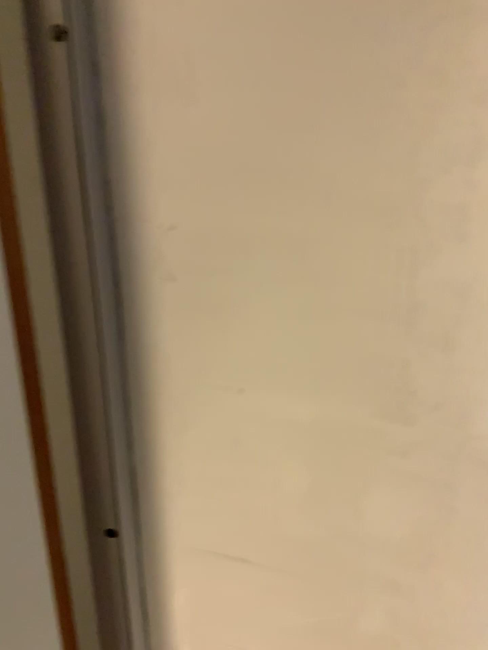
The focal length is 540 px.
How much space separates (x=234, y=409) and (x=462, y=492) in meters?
0.26

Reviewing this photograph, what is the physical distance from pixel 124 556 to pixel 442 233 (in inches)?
20.2

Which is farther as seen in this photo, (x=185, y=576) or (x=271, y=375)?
(x=185, y=576)

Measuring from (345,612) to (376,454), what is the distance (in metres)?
0.22

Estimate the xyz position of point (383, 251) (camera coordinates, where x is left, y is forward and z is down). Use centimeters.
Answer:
(-14, 52, -6)

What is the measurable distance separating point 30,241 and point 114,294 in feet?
0.74

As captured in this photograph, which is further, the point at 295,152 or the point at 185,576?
the point at 185,576

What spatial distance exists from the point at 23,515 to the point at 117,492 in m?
0.11

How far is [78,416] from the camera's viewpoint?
0.58 meters

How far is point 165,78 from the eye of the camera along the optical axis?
1.69ft

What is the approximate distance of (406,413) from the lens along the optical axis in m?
0.57

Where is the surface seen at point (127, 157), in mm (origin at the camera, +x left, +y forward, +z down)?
(116, 540, -160)

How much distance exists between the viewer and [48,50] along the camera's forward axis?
52cm

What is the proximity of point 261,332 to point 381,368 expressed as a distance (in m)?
0.13

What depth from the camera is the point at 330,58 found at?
0.48 m

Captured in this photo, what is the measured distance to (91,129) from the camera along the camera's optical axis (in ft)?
1.69

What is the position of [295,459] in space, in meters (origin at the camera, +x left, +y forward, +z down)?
(-0.06, 0.61, 0.16)

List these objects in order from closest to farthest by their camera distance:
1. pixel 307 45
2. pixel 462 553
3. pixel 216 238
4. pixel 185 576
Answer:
pixel 307 45
pixel 216 238
pixel 462 553
pixel 185 576

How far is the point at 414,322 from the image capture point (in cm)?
54

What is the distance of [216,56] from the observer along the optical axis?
0.50 meters

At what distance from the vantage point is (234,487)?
2.08 feet

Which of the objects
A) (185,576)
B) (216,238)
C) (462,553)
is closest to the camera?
(216,238)
